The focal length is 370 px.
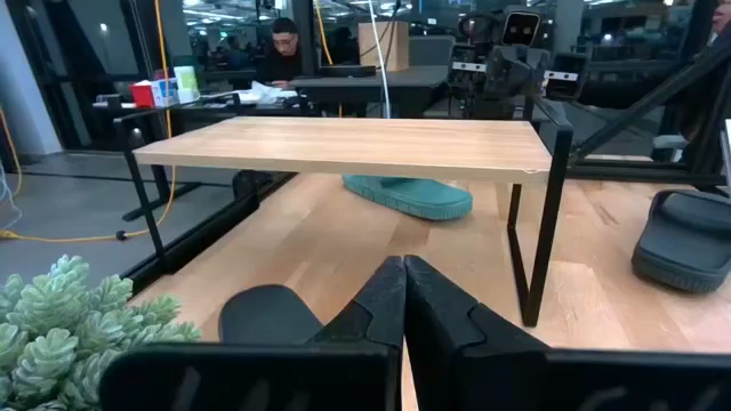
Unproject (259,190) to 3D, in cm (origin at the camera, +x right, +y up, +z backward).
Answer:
(-18.9, 3.3, -64.0)

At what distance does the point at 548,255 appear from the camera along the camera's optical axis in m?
0.302

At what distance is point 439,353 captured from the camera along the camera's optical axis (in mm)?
68

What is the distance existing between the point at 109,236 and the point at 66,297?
2.629 m

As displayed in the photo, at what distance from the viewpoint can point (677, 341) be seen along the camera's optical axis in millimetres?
311

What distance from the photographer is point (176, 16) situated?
349.4 cm

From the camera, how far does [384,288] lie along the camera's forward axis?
0.267ft

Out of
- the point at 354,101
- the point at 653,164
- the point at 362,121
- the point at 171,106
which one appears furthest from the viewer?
the point at 171,106

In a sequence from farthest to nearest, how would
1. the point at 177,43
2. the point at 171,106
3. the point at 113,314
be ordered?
1. the point at 177,43
2. the point at 171,106
3. the point at 113,314

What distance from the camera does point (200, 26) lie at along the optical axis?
3.497m

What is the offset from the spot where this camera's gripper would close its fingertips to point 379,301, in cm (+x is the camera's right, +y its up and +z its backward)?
(-0.8, 0.0, 3.5)

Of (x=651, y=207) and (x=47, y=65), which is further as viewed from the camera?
(x=47, y=65)

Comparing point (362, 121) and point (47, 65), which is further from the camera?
point (47, 65)

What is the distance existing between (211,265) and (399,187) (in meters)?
0.298

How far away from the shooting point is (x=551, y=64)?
51.9cm

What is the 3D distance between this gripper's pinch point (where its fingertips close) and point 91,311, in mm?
161

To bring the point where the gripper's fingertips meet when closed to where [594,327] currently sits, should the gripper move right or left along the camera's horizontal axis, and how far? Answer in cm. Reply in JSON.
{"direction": "right", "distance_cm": 19.3}

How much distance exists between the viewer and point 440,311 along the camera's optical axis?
71mm

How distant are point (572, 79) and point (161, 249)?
1.904 ft

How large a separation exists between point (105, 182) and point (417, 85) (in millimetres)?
3418

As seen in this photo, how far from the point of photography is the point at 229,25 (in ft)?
11.391

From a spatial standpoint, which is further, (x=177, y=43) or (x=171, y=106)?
(x=177, y=43)

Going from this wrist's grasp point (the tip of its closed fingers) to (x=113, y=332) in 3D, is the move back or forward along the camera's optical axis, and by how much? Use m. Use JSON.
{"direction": "forward", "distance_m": 0.059}

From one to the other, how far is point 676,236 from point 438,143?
12.20 inches

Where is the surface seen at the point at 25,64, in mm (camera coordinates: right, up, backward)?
(-3415, 1441, -3646)

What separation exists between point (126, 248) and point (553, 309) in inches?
96.47

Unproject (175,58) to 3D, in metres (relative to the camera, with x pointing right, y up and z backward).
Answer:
(-1.891, 1.471, -3.581)
